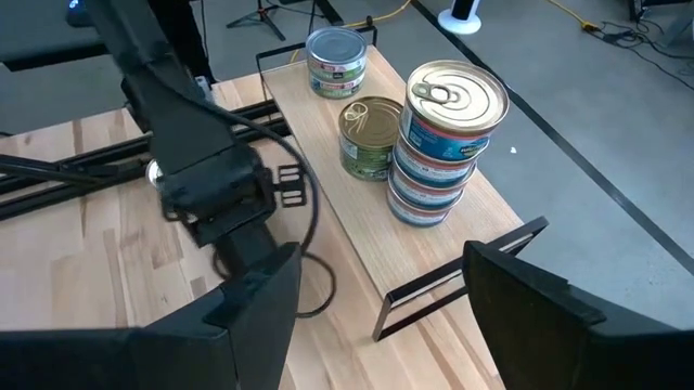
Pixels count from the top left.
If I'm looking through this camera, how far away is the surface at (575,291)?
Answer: 2.8 in
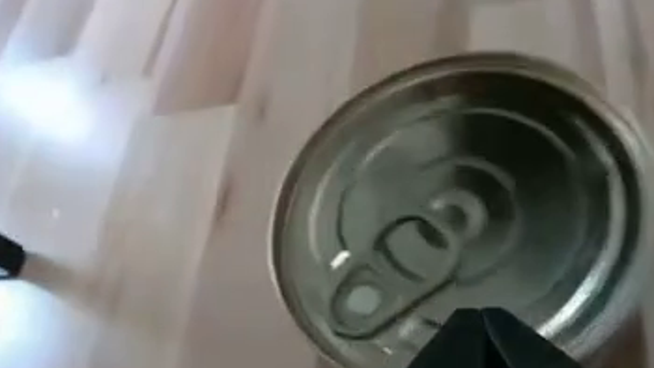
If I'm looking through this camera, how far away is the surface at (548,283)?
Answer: 4.6 in
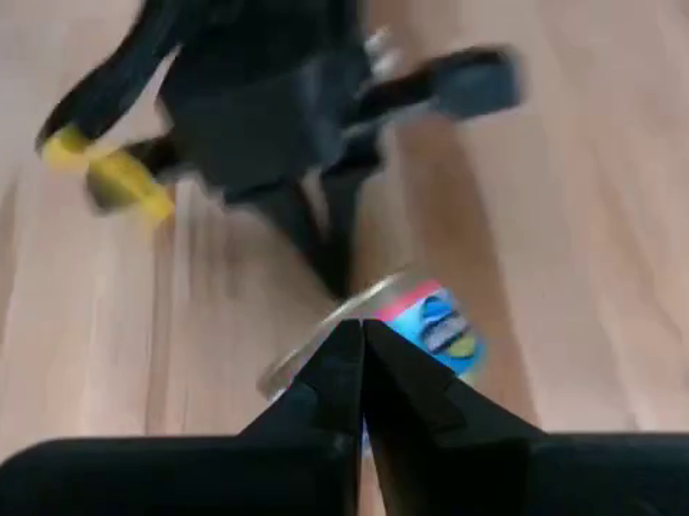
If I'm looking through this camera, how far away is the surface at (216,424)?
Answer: 8.7 in
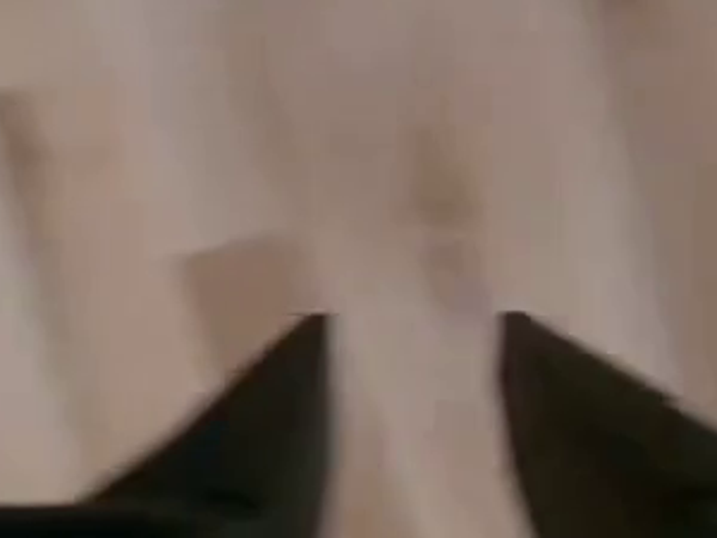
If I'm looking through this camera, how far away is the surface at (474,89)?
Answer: 8.7 in
